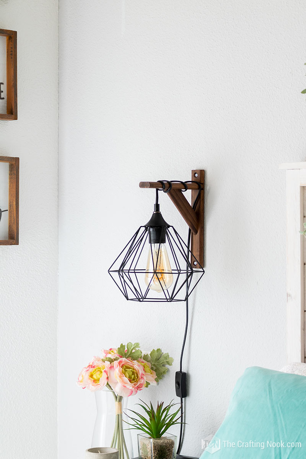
Is the black lamp cord near (187, 268) less than 0.84 m away from where the picture was taken? Return a boolean. Answer: False
How far away from the viewer does the edison light bulb sit? Answer: 1.83 m.
How far is the wooden dowel rod from me, looking through this camera? Answer: 1.84 m.
is the surface at (36, 248) further away than 3 m from cam
Return a boolean. Answer: False
Please report the distance between the lens and the surface at (135, 103). Answer: 2.12 m.
I'd like the distance from the camera to the surface at (264, 116). Answer: 1.79 m.
